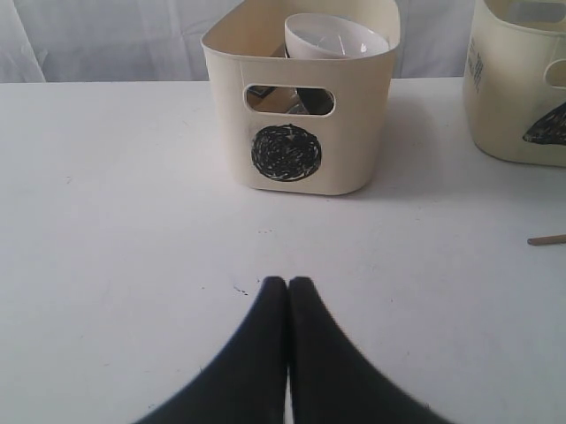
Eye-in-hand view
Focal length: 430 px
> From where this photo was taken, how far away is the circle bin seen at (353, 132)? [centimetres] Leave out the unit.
38.8
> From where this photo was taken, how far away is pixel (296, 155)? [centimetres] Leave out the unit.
40.5
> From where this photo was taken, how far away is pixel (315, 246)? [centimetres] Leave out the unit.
37.9
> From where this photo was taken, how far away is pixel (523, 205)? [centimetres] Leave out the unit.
42.4
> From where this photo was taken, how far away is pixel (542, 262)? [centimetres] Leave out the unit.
35.8
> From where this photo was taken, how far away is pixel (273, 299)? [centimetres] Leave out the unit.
10.0
